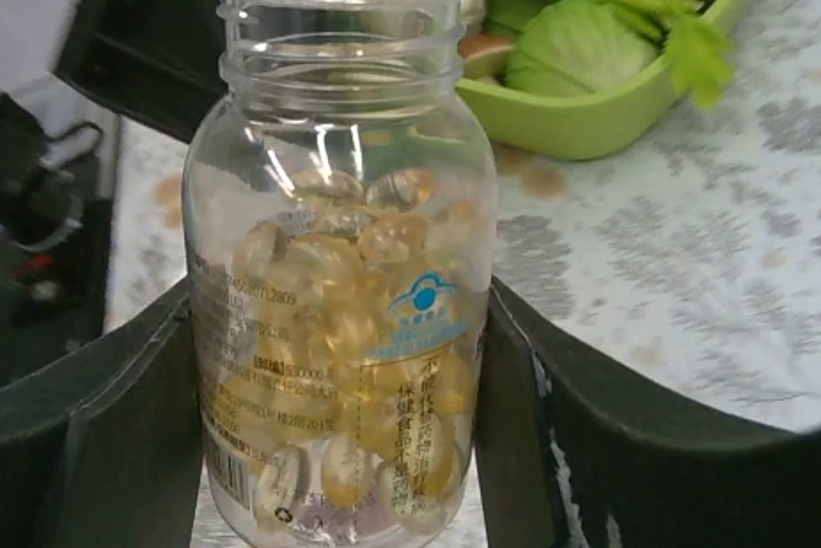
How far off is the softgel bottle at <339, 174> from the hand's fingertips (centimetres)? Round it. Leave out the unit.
6
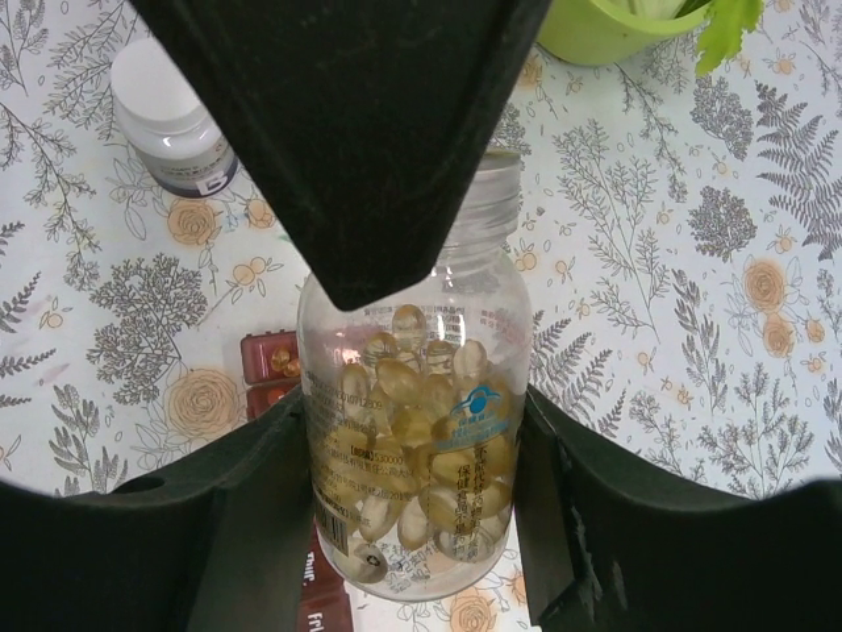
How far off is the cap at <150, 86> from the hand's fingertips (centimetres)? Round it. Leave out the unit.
18
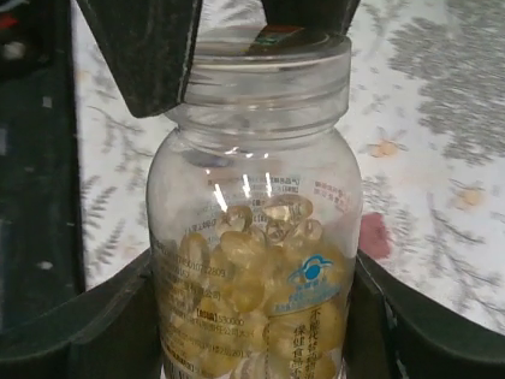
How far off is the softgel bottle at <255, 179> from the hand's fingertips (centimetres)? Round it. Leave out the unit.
6
